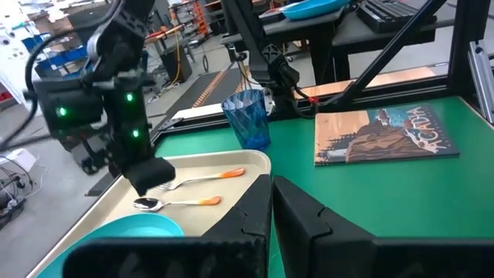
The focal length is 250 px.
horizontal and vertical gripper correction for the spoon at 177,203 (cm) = left by 14.6 and down by 21.2
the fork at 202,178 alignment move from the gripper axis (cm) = left by 10.6 and down by 18.9
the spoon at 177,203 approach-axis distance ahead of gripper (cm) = 30.1
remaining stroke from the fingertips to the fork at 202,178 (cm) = 35.4
